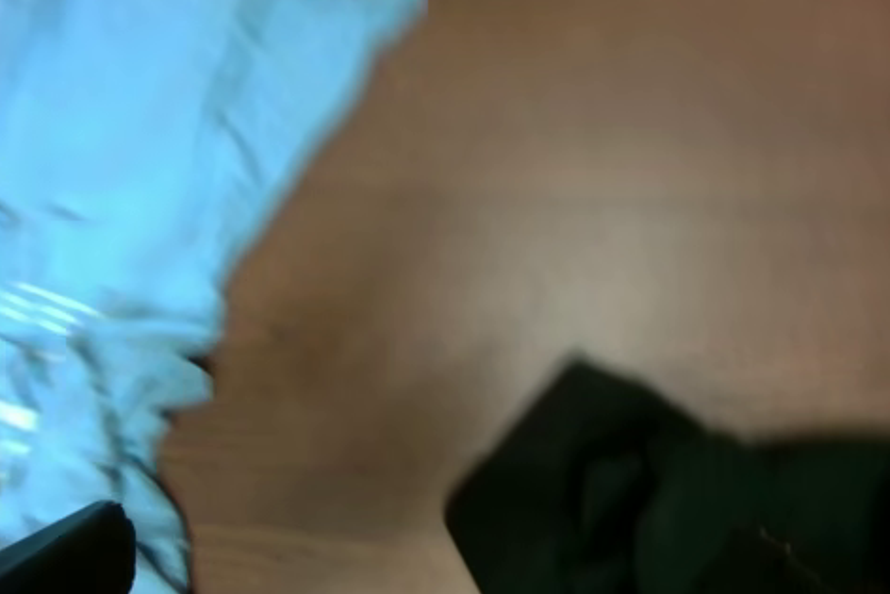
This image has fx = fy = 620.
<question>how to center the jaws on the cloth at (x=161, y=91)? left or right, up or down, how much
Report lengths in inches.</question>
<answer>Left by 6.3 inches, then up by 1.4 inches</answer>
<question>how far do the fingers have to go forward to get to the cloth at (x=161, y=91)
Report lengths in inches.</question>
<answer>12.2 inches</answer>
